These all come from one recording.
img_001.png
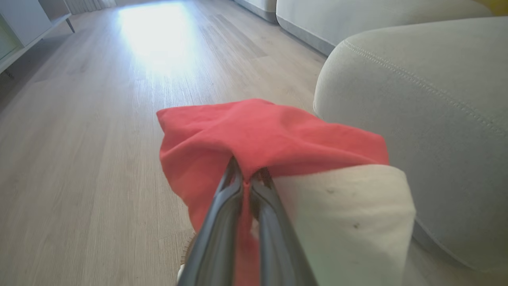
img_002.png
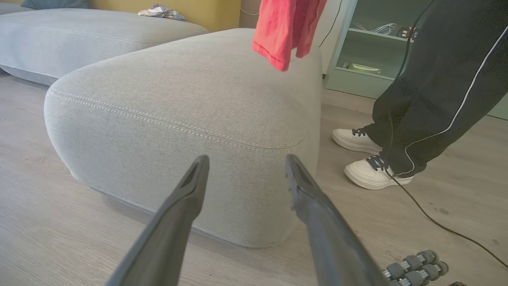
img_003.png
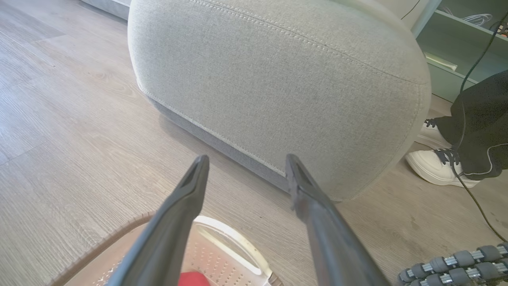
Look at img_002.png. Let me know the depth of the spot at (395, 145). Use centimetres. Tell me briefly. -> About 67.2 cm.
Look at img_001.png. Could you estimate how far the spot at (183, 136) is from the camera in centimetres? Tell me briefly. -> Somewhere near 12.0 cm.
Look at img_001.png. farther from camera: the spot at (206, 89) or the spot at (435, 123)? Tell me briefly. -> The spot at (206, 89) is deeper.
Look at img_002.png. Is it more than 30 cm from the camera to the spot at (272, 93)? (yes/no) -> Yes
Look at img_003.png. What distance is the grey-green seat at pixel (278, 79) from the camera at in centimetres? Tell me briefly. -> It's roughly 27.2 cm from the lens.
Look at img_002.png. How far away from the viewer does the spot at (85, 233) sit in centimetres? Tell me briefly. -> It's roughly 46.6 cm from the lens.
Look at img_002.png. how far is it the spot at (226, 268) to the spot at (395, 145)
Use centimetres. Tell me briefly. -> 66.7 cm or so.
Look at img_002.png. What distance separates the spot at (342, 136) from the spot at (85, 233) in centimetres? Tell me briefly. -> 95.7 cm or so.
